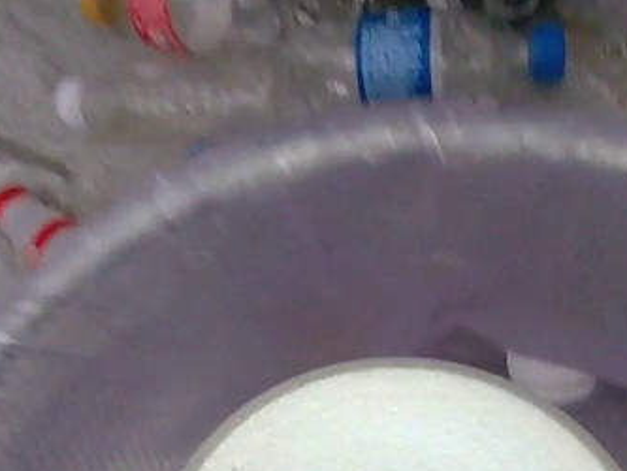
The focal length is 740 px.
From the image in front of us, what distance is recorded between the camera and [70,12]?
1.851 feet

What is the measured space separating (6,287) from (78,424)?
0.361m

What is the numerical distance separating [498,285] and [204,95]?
38.1 cm

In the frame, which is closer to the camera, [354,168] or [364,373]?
[364,373]

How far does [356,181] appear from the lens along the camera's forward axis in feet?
0.471

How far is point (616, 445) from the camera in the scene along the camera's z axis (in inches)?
14.20

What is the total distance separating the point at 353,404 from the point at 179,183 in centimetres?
10.3

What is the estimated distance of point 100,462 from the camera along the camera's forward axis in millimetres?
208

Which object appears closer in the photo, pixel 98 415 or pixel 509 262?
pixel 509 262

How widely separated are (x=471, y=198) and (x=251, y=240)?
4.9 centimetres

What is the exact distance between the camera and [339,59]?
453 mm

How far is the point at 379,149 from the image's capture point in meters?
0.141

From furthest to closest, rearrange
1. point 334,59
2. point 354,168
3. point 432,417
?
point 334,59, point 354,168, point 432,417

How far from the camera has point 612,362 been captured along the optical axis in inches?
6.26

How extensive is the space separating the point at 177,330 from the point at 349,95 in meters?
0.296

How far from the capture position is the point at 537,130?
0.436 ft

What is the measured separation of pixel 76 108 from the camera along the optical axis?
1.595 ft

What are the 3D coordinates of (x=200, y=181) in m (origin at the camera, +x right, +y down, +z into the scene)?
(-0.023, -0.011, 0.154)

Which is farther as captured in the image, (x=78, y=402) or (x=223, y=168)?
(x=78, y=402)

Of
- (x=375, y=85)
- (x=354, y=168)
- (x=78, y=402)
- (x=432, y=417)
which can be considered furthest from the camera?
(x=375, y=85)

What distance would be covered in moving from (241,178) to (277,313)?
0.163 ft

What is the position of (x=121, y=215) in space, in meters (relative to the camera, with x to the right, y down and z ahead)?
(-0.040, -0.004, 0.159)

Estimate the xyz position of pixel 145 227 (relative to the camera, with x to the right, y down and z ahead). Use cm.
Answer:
(-3.5, -0.2, 15.7)
